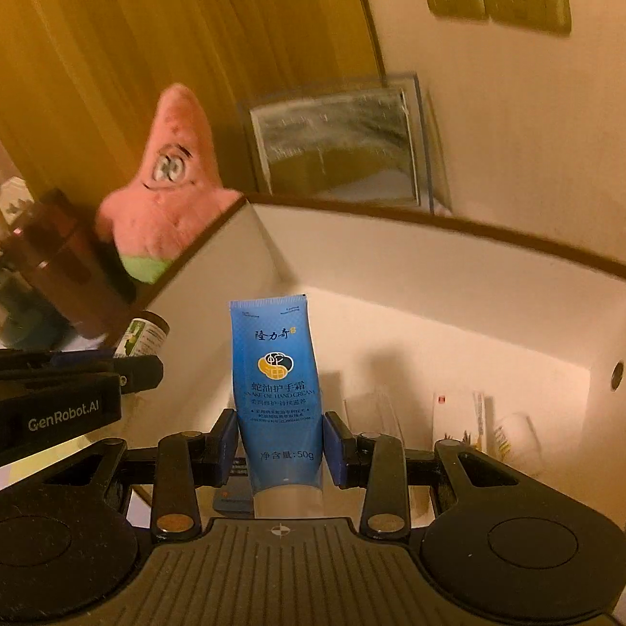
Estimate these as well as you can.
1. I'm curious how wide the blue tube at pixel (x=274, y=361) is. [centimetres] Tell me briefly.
For the blue tube at pixel (x=274, y=361), the width is 3.5 centimetres.
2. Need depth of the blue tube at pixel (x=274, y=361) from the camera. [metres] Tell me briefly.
Measured from the camera, the blue tube at pixel (x=274, y=361) is 0.159 metres away.
